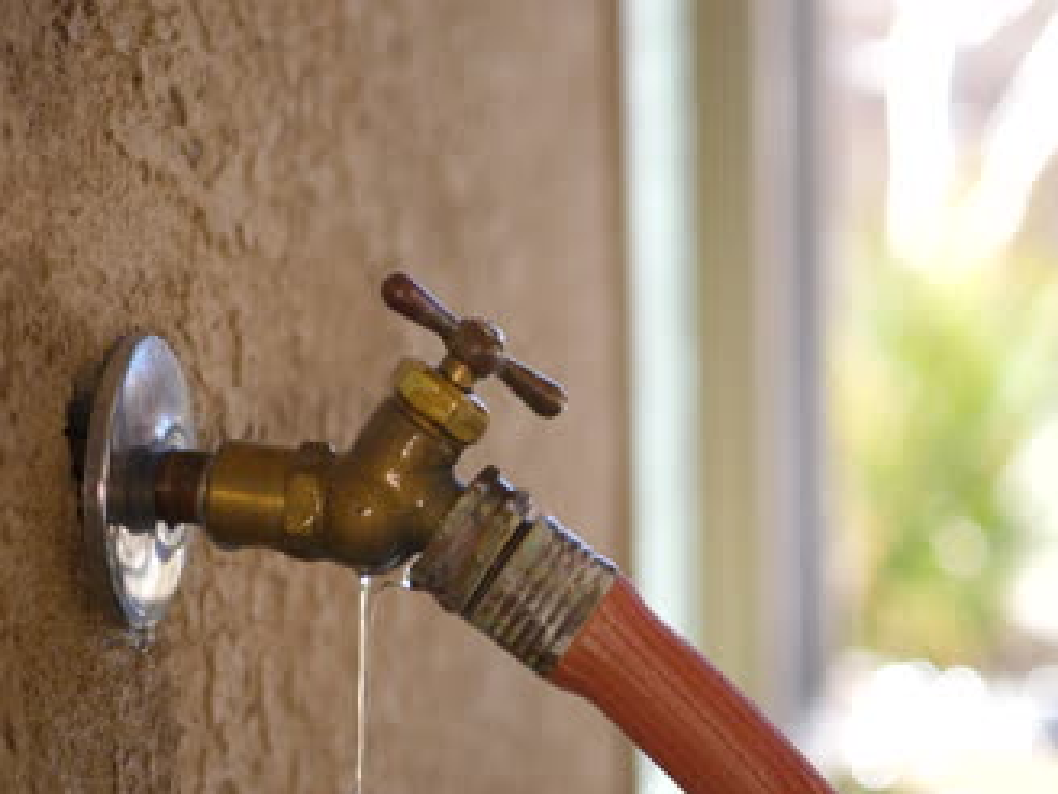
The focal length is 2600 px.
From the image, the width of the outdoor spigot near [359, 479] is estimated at 2.4 inches.
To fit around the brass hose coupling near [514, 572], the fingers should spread 1.4 inches.
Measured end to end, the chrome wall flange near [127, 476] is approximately 2.5 inches.
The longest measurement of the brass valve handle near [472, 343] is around 1.8 inches.
